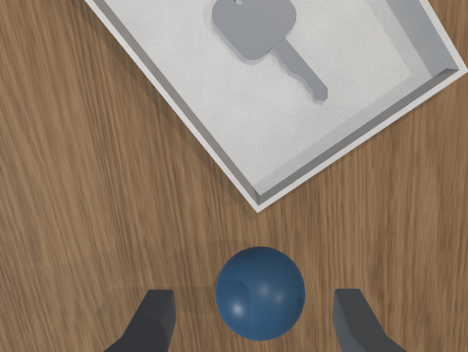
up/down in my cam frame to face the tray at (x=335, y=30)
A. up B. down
A
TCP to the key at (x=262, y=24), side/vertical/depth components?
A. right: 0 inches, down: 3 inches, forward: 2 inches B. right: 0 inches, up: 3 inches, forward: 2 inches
B
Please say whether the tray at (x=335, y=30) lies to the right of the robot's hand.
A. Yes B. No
A
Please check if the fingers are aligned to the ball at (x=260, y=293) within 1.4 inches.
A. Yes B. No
A
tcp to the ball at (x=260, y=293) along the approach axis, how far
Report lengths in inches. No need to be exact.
1 inch
